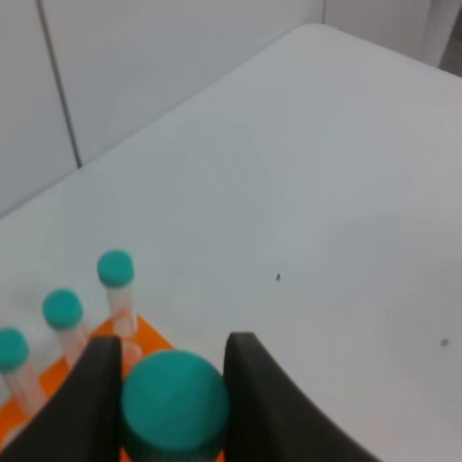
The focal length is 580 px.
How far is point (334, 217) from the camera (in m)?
0.49
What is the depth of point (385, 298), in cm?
43.1
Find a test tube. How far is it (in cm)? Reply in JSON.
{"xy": [173, 409], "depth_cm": 10.5}
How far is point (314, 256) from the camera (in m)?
0.46
